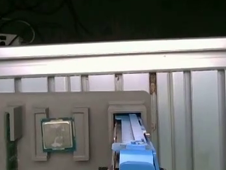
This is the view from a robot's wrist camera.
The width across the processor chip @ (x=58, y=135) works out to 4 cm.
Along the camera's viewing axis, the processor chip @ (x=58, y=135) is 28 cm out.
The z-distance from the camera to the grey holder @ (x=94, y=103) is 29 cm.
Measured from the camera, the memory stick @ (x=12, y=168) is 28 cm away.
